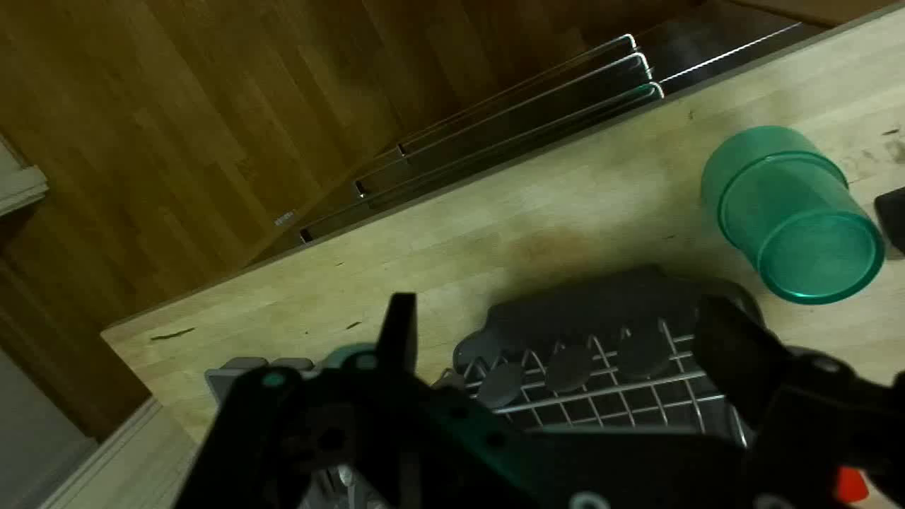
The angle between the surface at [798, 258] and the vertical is 73°.
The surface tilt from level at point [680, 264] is 0°.
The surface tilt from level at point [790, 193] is 84°.
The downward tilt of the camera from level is 58°.
